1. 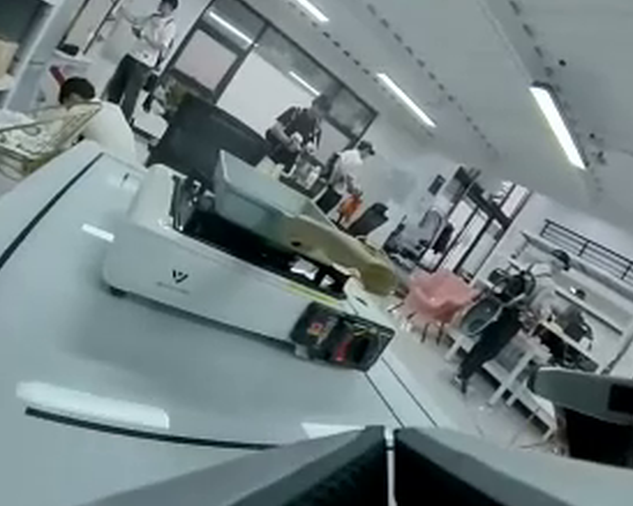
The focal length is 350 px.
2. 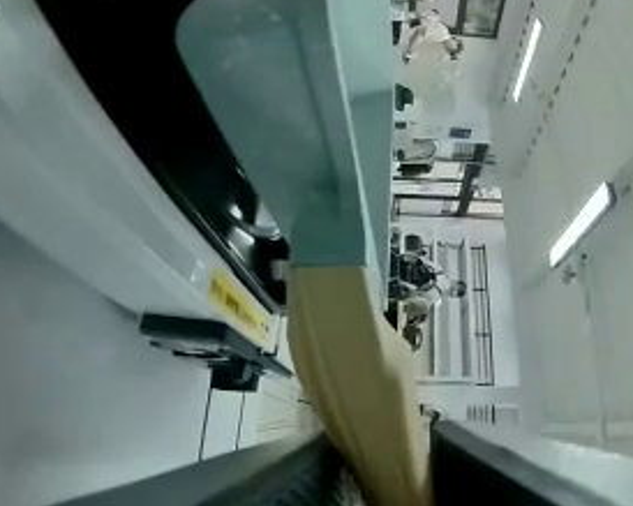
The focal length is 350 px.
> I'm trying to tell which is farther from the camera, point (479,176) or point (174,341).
Point (479,176).
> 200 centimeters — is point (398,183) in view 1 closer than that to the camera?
No.
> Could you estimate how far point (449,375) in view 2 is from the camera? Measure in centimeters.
372 centimeters.
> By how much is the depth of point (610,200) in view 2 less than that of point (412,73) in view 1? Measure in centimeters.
221 centimeters.
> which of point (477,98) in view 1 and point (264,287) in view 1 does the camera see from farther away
Point (477,98) in view 1.
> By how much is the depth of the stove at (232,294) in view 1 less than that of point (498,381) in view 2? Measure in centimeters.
323 centimeters.
